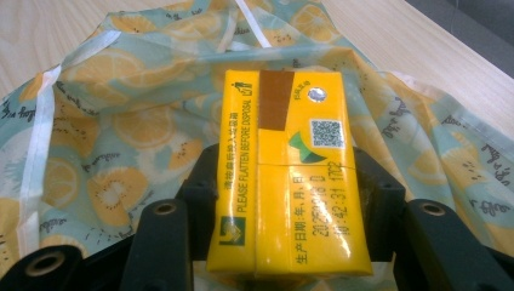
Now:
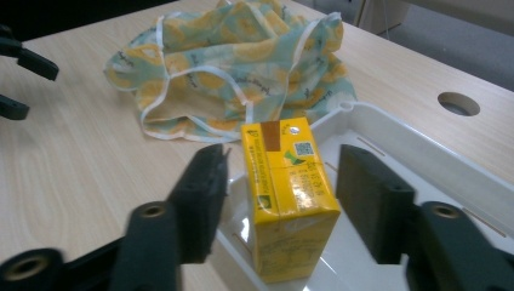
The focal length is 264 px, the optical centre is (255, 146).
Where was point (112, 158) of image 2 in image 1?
out of view
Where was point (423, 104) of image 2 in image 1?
out of view
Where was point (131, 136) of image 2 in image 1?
out of view
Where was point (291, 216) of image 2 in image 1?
moved
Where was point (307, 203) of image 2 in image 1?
moved
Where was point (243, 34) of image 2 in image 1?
hidden
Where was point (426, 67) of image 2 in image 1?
out of view
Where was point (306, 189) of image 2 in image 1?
moved
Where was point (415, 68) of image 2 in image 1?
out of view
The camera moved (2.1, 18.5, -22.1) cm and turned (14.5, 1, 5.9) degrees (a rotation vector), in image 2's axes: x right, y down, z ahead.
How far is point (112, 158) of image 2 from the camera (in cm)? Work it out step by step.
In image 1: out of view, so can't triangulate
Depth by eye ≈ 28.1 cm
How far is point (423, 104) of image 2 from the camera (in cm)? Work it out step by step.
In image 1: out of view, so can't triangulate
Depth by eye ≈ 34.2 cm
